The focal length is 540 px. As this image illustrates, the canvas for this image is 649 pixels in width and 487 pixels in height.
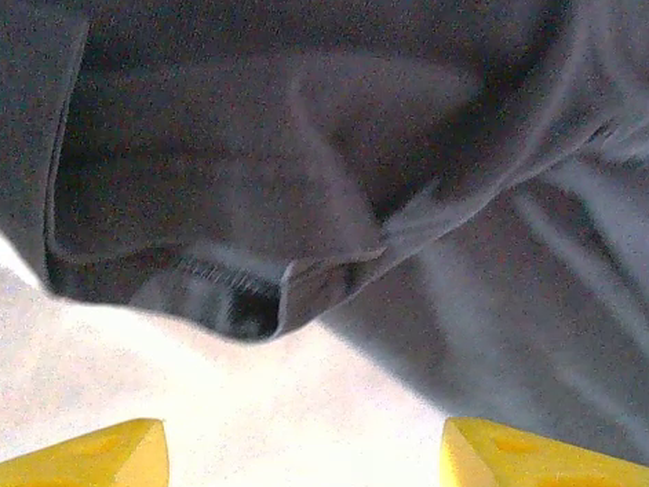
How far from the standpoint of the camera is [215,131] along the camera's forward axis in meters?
0.119

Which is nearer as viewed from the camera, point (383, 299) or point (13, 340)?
point (13, 340)

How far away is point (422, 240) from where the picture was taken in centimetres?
15.5

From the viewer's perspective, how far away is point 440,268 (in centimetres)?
18.2

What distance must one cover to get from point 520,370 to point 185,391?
0.130 m

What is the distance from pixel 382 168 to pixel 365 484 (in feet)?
0.511

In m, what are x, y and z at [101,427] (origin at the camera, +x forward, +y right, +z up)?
(0.174, -0.073, -0.060)

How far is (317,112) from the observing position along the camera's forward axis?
13.3 cm

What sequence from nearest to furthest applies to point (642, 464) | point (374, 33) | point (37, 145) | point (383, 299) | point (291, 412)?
1. point (37, 145)
2. point (374, 33)
3. point (383, 299)
4. point (291, 412)
5. point (642, 464)

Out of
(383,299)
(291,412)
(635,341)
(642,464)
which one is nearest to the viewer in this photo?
(383,299)

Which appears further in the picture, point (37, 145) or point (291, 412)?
point (291, 412)

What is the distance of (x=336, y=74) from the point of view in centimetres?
13.1

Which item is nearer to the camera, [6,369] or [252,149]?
[252,149]

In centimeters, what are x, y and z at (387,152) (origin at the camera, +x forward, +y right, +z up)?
(15.0, 1.7, 2.5)

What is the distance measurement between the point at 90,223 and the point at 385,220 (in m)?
0.079

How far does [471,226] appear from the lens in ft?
0.593

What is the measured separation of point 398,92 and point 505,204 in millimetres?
62

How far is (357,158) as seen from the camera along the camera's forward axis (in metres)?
0.148

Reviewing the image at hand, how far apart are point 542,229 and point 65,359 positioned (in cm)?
16.3

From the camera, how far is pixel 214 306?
15.9 centimetres

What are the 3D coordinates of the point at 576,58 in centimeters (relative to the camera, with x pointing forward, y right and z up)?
(15.0, 6.9, 5.1)

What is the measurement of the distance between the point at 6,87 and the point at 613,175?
0.181 meters

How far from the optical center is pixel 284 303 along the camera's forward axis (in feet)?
0.487
